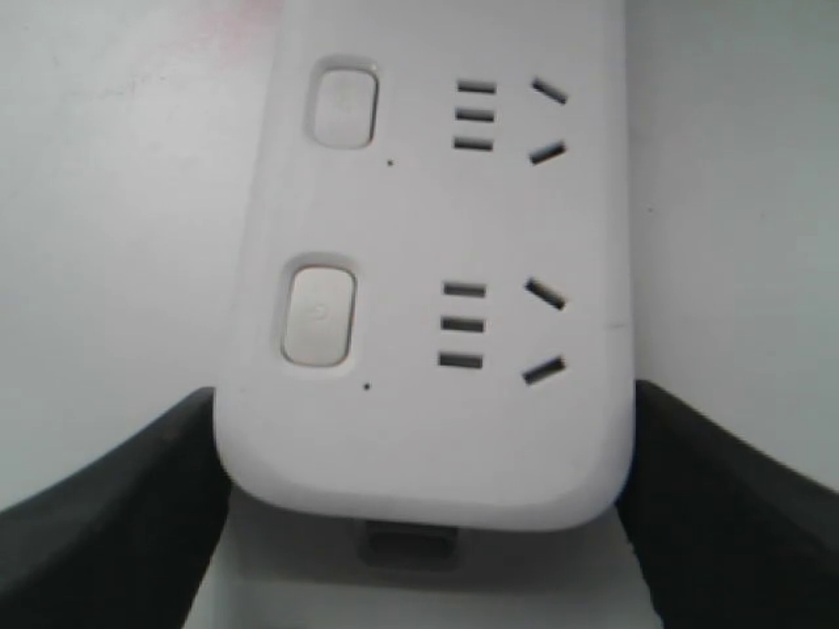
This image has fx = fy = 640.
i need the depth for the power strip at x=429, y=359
3.8 in

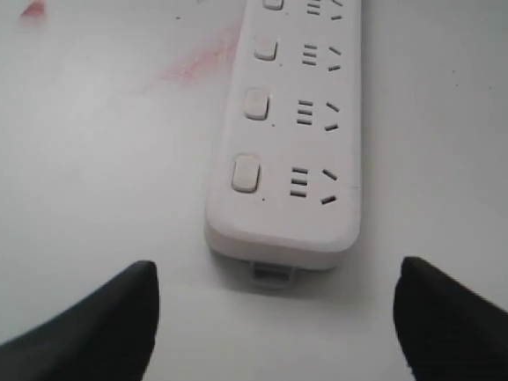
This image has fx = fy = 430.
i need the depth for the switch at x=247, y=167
7.5 in

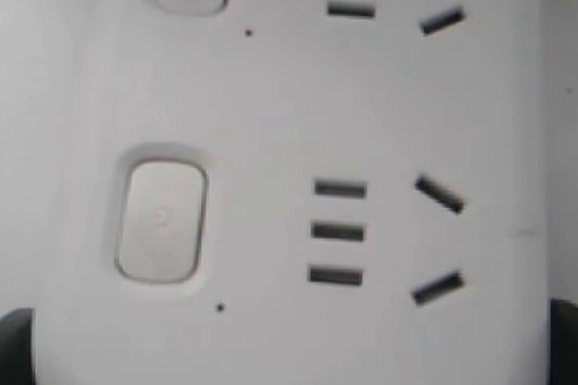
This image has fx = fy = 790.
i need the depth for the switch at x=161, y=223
4.0 in

